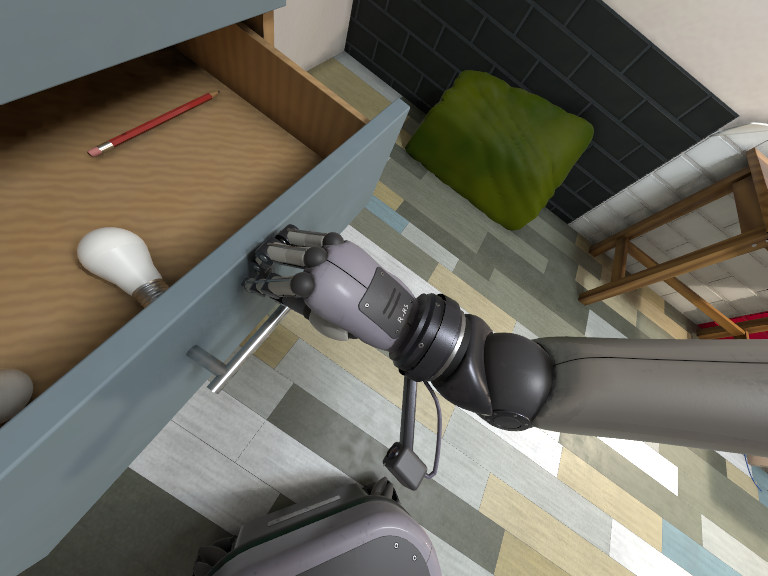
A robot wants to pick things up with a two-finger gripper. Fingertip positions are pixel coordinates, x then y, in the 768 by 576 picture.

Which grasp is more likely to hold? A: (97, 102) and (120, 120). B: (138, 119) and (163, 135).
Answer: B

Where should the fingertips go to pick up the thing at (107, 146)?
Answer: [[141, 112], [176, 134]]

